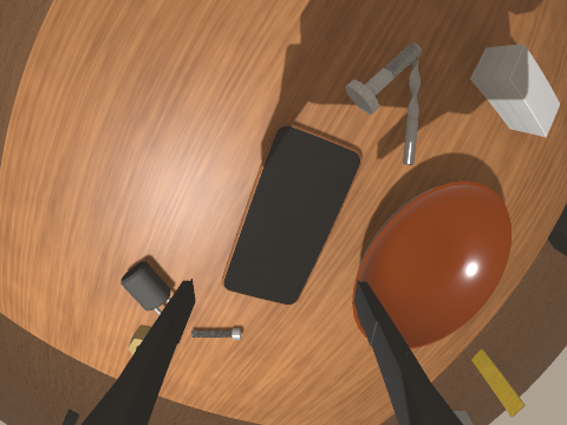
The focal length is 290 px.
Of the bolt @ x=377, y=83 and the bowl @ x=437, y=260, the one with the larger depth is the bowl.
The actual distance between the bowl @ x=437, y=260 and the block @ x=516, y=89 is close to 7.3 inches.
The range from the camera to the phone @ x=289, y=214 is 9.3 inches.
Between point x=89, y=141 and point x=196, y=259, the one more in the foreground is point x=89, y=141.
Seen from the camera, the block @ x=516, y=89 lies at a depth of 6.8 inches.
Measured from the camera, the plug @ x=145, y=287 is 9.1 inches away.
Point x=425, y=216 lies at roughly 10.1 inches from the camera.
